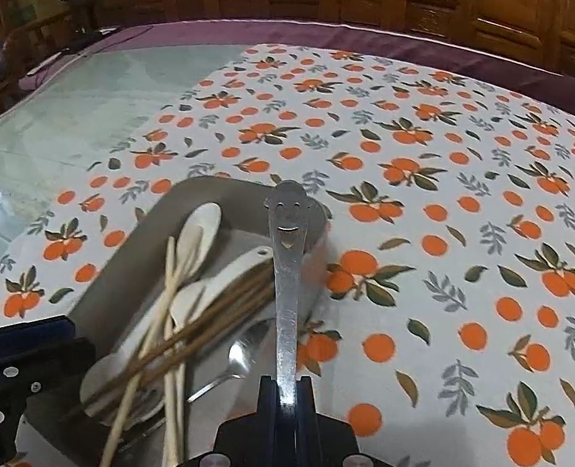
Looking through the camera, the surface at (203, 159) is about 39.3 cm away.
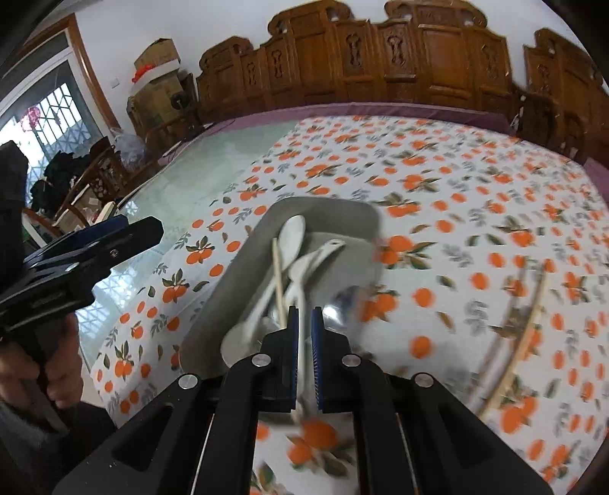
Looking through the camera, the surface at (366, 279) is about 22.7 cm away.
